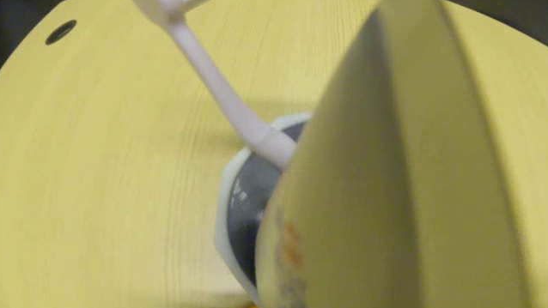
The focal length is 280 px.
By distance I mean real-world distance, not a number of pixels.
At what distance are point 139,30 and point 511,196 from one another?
548 mm

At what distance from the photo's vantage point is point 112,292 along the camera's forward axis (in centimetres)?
20.4

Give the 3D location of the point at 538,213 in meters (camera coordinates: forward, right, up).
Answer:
(0.208, 0.313, -0.075)

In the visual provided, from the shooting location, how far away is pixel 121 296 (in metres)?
0.202

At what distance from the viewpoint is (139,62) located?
0.307m

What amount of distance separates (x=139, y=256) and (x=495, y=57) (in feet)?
1.782

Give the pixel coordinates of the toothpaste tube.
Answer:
(411, 204)

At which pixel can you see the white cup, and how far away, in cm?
(231, 221), 11.4 cm

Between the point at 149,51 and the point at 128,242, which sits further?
the point at 149,51

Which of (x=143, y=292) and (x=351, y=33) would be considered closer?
(x=143, y=292)

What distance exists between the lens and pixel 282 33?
31.3cm

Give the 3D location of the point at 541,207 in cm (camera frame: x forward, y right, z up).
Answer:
(21.0, 32.3, -6.8)

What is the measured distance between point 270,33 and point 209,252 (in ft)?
0.934

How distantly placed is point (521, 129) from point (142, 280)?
48.2cm

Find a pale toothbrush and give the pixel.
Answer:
(205, 67)

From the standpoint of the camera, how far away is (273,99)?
274mm

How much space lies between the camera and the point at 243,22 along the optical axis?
324 mm

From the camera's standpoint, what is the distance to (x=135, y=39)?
1.073 ft

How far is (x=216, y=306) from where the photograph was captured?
19.9 cm
